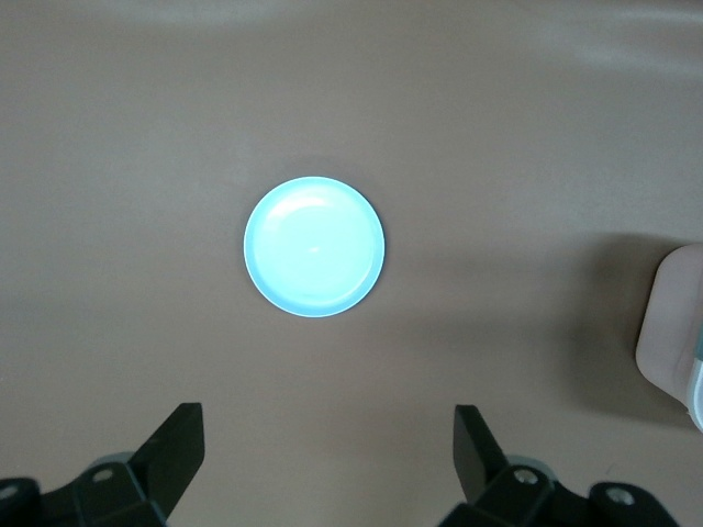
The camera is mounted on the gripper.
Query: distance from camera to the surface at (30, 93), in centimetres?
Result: 56.6cm.
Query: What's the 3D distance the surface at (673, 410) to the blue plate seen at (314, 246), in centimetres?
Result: 55.4cm.
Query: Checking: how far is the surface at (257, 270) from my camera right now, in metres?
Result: 0.578m.
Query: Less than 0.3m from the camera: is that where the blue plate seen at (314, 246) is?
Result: No.
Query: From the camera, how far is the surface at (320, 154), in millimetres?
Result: 568mm.
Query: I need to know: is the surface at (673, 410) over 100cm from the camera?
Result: No.
